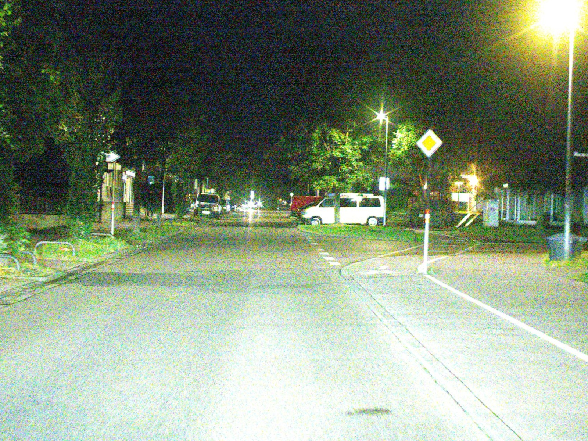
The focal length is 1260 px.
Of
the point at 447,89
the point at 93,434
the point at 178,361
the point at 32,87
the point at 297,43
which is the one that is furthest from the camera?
the point at 297,43

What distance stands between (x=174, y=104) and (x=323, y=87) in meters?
24.8

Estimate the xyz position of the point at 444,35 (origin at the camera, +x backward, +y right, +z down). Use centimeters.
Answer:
(-6629, 794, -969)

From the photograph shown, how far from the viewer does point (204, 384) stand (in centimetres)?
1059

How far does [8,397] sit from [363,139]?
203 ft

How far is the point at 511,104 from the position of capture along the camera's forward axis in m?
50.1

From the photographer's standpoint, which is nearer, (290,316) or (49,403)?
(49,403)

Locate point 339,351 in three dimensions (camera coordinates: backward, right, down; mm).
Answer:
(-12983, 467, 1338)

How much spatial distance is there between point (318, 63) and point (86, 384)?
6024 cm

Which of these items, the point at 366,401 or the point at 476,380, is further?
the point at 476,380

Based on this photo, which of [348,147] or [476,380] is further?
[348,147]

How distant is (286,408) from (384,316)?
7.66 metres

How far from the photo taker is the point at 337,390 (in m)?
10.3

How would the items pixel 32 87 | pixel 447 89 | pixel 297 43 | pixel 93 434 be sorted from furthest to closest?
pixel 297 43 > pixel 447 89 > pixel 32 87 > pixel 93 434

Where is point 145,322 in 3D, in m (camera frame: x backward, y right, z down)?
(-15.83, -1.86, 1.27)

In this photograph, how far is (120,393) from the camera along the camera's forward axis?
397 inches

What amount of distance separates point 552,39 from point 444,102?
8697 mm

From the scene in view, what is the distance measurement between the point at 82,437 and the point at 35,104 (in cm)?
1622

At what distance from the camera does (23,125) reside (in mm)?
23625

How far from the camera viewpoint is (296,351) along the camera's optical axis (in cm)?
1292

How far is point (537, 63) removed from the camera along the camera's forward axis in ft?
165

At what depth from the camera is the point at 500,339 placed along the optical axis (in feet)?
45.7

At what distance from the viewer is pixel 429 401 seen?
9756 mm
